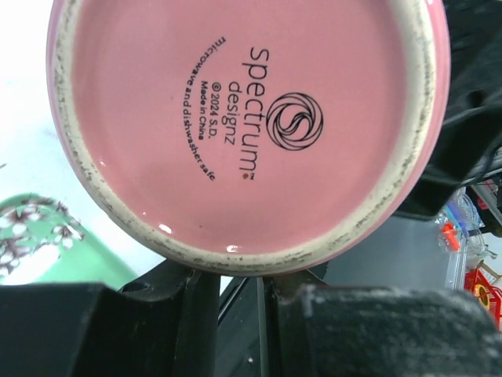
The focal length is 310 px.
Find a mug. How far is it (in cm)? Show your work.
Pixel: (248, 135)
Opposite edges: (60, 137), (436, 137)
Apparent size = 436 - 60 = 376 px
Physical size ≈ 9.4 cm
Depth = focal length · physical size / apparent size = 310 · 9.4 / 376 = 7.8 cm
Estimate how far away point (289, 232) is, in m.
0.082
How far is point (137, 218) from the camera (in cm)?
8.3
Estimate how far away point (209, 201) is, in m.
0.082
